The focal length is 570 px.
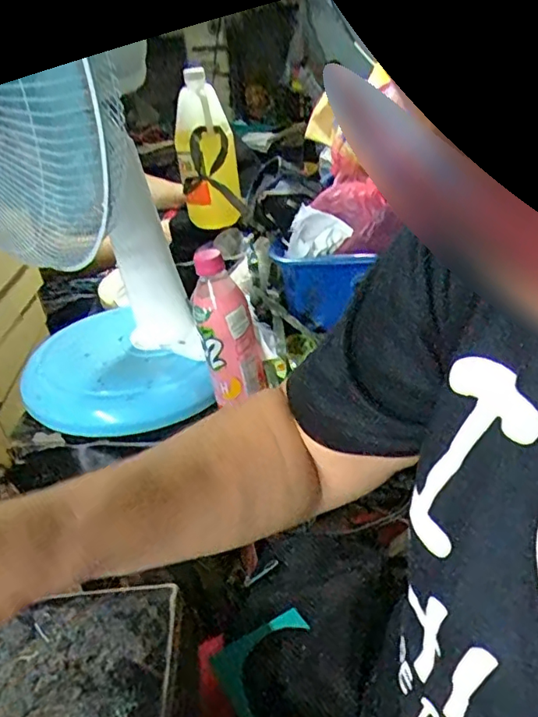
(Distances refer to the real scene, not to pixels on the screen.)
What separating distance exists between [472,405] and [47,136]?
1.308 ft

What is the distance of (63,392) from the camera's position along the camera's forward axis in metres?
0.69

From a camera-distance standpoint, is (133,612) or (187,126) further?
(187,126)

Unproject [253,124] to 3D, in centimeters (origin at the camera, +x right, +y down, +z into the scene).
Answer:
(-4.8, -73.7, 180.3)

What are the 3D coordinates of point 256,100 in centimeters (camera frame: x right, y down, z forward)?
(-3.8, -81.5, 181.3)

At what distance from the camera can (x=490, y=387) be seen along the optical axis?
0.764 feet

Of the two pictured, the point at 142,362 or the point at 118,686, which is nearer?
the point at 118,686

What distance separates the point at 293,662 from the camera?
0.42 meters

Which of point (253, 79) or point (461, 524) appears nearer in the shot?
point (461, 524)

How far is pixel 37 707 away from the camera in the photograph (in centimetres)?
32.6

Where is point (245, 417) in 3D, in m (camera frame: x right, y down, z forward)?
(-0.015, 0.036, 0.355)

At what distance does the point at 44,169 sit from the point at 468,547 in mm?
417

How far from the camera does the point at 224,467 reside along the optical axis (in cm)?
32.0

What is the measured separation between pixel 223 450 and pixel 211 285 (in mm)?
303

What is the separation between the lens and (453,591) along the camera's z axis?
0.801 feet

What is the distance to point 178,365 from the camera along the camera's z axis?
0.71m

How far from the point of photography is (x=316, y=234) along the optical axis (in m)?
0.70

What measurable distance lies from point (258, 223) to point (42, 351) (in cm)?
33.8

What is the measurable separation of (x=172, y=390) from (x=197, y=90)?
0.44 metres

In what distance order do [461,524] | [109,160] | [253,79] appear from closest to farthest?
[461,524]
[109,160]
[253,79]

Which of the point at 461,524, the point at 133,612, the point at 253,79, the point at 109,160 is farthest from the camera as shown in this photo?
the point at 253,79

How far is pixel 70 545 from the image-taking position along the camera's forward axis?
0.769 feet

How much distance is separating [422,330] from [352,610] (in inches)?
10.48
